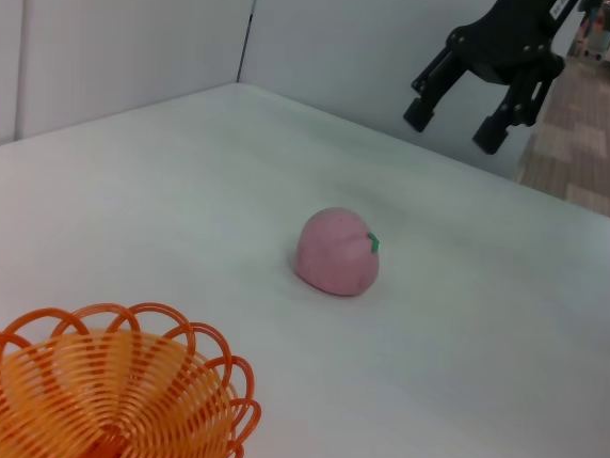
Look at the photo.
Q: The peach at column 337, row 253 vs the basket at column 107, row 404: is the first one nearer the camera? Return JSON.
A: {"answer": false}
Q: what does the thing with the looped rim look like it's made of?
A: woven plastic or wicker strands
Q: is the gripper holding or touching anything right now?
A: no, nothing
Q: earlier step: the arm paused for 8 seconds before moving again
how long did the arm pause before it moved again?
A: it paused for 8 seconds.
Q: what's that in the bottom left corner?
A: it's an orange woven basket with a loopy rim.
